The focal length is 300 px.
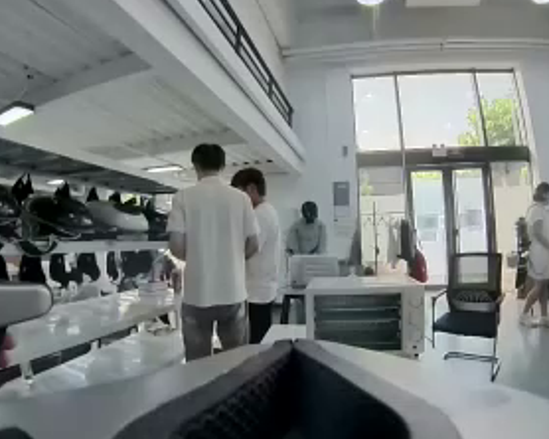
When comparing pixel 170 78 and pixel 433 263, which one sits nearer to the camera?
pixel 170 78

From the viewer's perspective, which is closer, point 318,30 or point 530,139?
point 530,139

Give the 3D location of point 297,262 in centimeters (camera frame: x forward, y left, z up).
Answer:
(268.8, -20.4, -38.5)

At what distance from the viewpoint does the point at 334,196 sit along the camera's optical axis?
5411 millimetres

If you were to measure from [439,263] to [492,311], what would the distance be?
2.967 meters

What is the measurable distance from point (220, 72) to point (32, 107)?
1.804m

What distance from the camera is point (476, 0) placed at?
11.972ft

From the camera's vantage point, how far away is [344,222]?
5.324 m

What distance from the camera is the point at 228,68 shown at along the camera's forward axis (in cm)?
249.2

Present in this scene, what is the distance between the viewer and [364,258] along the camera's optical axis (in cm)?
524.8

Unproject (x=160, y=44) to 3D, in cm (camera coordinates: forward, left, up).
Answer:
(170.7, 75.3, 112.0)

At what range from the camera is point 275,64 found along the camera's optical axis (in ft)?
17.258

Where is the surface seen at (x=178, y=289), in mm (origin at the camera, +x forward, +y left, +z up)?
(2419, 794, -583)

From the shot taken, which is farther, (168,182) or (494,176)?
(494,176)

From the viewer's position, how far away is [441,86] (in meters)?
5.031

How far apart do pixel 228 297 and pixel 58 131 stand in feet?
12.138

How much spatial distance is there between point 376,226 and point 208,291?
4.266 meters

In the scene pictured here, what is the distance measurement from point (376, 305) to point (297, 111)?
5.301 meters

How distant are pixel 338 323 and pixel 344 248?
4.339 metres

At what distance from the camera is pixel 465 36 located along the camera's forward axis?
14.335ft

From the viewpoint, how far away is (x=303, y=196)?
558.7cm
